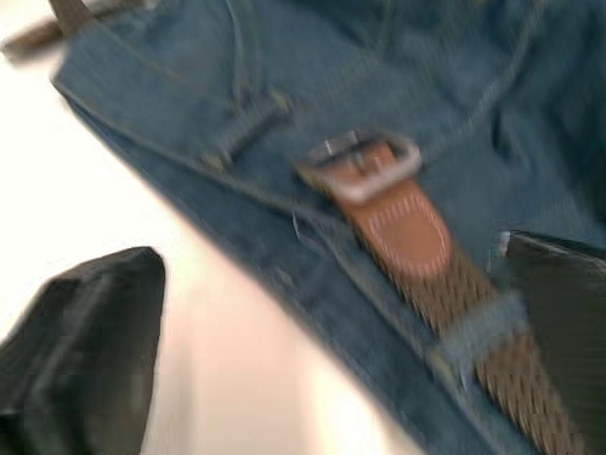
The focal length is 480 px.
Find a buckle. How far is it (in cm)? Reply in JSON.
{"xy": [373, 183], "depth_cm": 15.3}
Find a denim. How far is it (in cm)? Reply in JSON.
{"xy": [530, 65], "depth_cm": 17.6}
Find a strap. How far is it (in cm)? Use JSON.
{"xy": [73, 13], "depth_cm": 24.5}
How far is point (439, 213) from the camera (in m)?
0.164
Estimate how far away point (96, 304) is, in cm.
6.7
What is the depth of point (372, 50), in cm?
21.3
